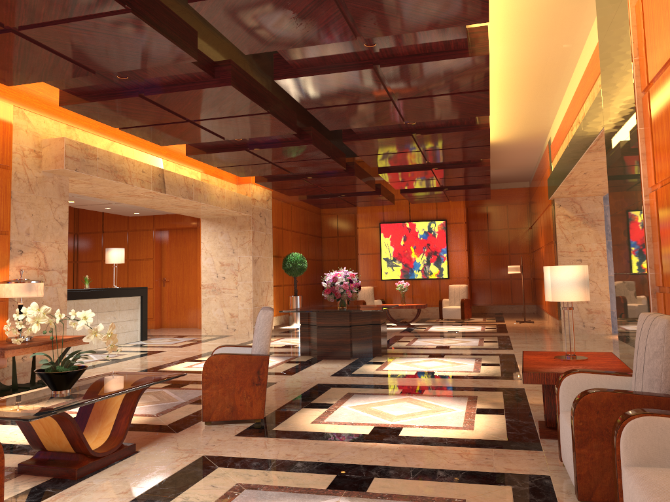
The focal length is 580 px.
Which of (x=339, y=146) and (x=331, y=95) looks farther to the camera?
(x=339, y=146)

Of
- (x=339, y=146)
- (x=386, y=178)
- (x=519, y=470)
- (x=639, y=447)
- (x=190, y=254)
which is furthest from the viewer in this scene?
(x=190, y=254)

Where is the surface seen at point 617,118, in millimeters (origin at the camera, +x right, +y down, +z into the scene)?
(2668, -1033, 5478)

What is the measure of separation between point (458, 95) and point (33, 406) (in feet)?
17.2

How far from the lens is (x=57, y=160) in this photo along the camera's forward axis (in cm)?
761

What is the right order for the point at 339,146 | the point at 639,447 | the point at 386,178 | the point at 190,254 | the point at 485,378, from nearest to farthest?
the point at 639,447, the point at 485,378, the point at 386,178, the point at 339,146, the point at 190,254

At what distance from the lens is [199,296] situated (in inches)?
595

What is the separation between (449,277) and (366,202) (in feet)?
11.3

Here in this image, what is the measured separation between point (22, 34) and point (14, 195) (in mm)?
3000

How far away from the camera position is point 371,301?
16863 mm

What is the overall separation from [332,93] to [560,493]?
4.60 meters

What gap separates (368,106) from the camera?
700 cm

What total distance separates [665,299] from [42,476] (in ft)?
15.1

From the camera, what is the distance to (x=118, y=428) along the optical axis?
13.5ft

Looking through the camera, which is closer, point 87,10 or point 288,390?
point 87,10

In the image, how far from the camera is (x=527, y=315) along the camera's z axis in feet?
56.2

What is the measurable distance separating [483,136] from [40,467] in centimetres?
705

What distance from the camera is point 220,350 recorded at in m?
5.55

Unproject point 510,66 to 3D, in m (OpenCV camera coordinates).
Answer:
(2.51, -2.31, 8.29)

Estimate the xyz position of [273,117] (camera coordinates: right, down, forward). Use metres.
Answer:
(-0.79, -1.41, 7.37)

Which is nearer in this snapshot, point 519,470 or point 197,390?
point 519,470

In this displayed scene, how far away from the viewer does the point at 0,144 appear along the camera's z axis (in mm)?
6982

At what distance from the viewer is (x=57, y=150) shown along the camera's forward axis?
7631mm
